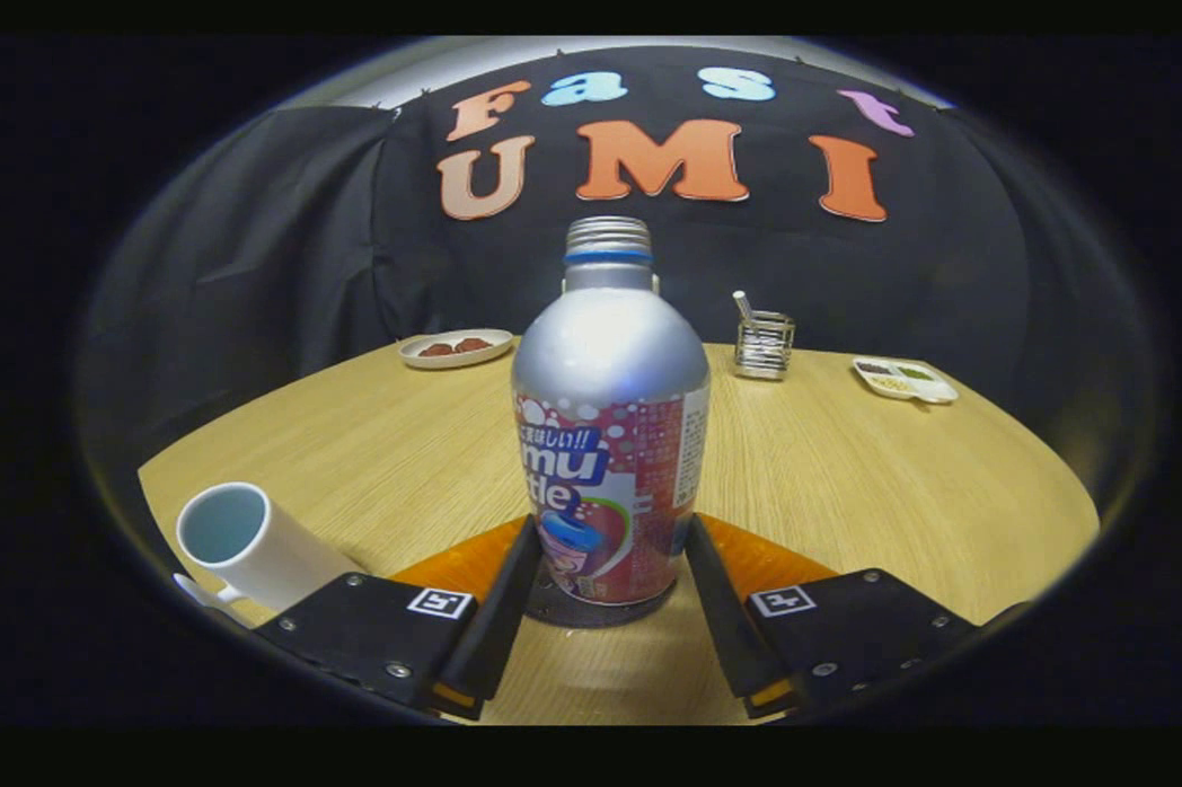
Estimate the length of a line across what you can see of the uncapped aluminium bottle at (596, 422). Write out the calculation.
True span ≈ 6.0 cm
Edges: (517, 422), (706, 422)
Span in pixels = 706 - 517 = 189 px
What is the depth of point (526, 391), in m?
0.108
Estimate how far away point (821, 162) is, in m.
0.523
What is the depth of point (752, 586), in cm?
8.4
